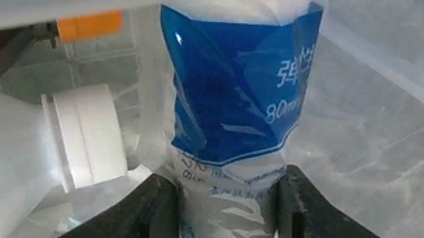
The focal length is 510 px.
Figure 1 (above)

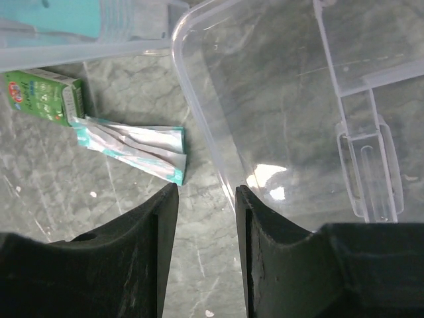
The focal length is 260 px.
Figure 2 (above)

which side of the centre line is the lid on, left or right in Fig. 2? Right
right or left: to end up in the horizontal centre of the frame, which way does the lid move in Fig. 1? Right
